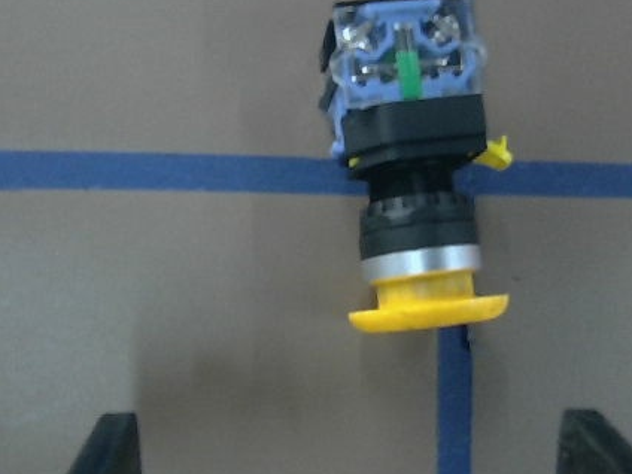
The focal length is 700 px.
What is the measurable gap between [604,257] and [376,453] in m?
0.09

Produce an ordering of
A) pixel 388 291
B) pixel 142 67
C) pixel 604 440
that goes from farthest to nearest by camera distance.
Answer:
pixel 142 67
pixel 388 291
pixel 604 440

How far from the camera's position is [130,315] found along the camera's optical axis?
0.594 feet

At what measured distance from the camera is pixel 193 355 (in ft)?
0.60

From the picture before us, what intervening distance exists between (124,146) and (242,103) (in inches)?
1.31

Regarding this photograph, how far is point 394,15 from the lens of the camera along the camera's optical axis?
6.49 inches

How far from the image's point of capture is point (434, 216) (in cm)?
16.1

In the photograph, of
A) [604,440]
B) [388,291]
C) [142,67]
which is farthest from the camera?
[142,67]

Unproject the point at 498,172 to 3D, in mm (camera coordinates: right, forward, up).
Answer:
(51, 197, 18)

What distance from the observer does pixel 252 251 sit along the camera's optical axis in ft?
0.61

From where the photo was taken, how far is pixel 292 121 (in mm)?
190

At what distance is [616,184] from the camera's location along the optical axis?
0.20 m

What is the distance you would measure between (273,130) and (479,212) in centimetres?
6.1

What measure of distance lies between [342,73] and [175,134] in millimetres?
50

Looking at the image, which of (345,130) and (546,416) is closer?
(345,130)

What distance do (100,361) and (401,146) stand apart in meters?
0.09

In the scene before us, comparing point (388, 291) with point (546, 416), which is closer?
point (388, 291)

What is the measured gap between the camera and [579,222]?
19.9 centimetres

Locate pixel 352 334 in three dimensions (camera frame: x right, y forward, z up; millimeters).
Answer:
(10, 189, -27)

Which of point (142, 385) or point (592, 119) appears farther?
point (592, 119)

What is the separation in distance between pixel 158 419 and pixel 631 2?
0.18m

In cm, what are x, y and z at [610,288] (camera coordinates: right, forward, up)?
(8.3, 19.9, -1.5)

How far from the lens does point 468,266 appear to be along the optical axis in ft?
0.53
